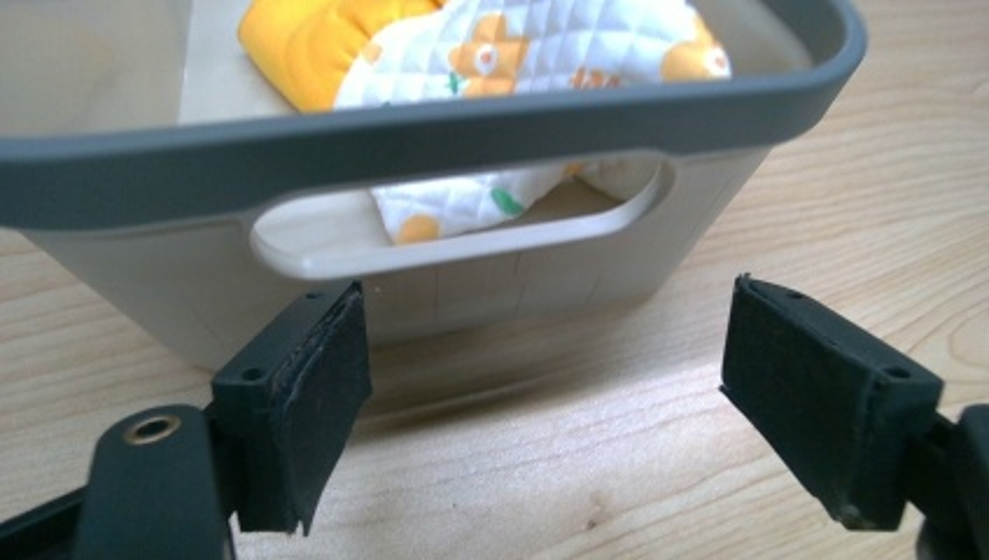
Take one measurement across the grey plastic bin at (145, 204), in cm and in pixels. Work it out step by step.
Actual size ≈ 14.9 cm
Edges: (54, 257), (814, 123)
Size in pixels = √((814 - 54)² + (257 - 123)²) = 772 px
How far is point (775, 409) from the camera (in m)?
0.08
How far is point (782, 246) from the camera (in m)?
0.20
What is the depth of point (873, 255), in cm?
19.8
